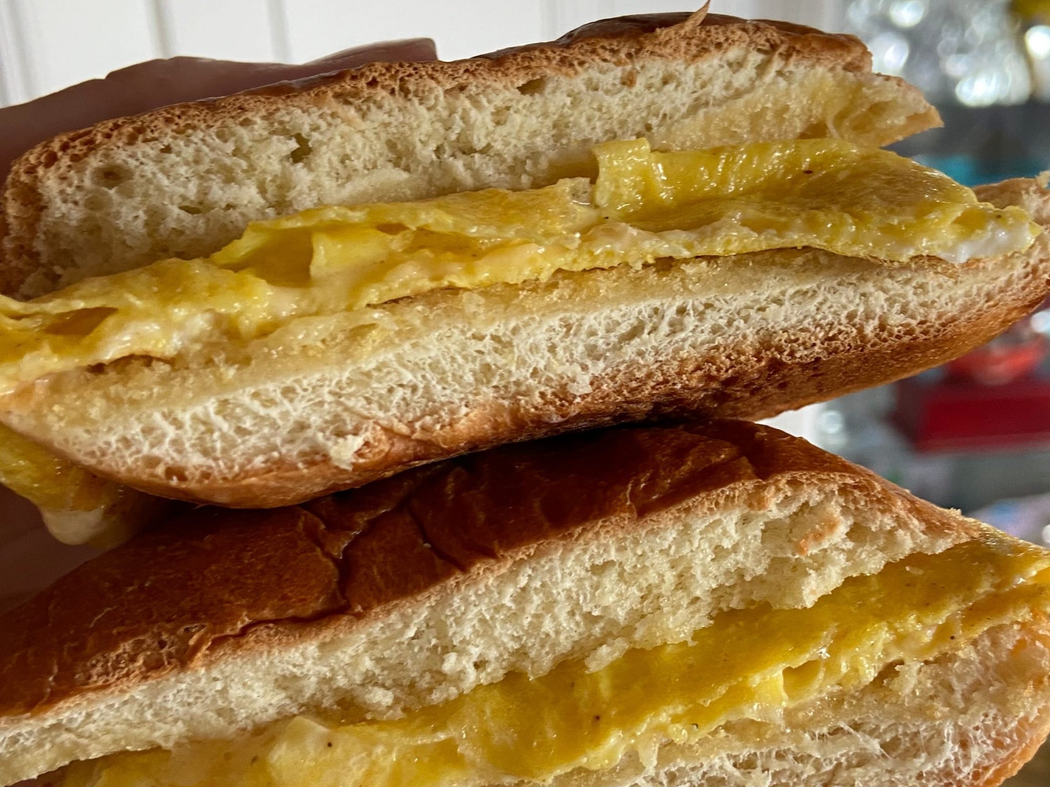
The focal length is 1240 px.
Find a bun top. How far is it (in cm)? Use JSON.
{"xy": [427, 134], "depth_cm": 12.1}
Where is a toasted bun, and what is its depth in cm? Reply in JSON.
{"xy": [533, 363], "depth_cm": 12.0}
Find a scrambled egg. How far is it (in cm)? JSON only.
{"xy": [539, 715], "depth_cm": 12.4}
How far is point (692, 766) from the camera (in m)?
0.128
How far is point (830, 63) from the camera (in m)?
0.129
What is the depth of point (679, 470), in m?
0.122
